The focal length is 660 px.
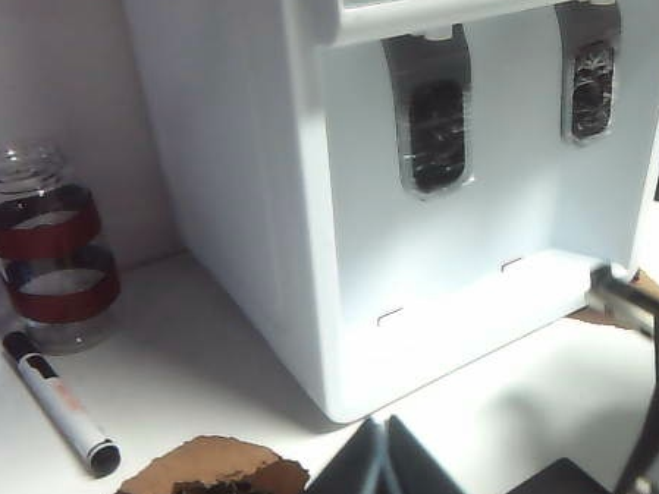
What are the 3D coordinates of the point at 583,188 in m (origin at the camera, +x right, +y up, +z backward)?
(0.171, 0.040, -0.440)

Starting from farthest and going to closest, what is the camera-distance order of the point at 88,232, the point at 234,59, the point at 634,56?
the point at 88,232 → the point at 634,56 → the point at 234,59

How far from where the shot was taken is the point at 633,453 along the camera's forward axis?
9.70 inches

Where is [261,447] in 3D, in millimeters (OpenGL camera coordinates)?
(-38, -114, -376)

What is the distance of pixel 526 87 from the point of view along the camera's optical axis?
37.6 cm

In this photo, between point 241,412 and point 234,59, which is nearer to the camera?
point 234,59

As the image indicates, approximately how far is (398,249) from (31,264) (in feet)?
0.781

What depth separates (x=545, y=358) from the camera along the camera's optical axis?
41.2cm

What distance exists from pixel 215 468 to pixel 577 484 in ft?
0.626

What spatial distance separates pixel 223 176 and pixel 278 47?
12.9 centimetres

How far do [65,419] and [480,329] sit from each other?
0.844 ft

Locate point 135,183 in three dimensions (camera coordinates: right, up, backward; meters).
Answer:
(-0.150, 0.049, -0.536)

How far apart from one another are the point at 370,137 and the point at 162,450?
0.702 feet

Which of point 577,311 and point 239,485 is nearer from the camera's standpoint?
point 239,485

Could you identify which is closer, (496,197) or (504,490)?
(504,490)

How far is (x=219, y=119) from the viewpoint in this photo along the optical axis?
1.207 ft

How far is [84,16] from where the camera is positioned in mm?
468

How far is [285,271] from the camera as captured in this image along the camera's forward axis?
35.8 cm

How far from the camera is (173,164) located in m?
0.492

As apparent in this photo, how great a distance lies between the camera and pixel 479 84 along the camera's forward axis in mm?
352

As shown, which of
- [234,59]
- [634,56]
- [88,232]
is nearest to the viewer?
[234,59]

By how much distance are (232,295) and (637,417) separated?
276 millimetres

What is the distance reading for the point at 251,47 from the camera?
0.300m
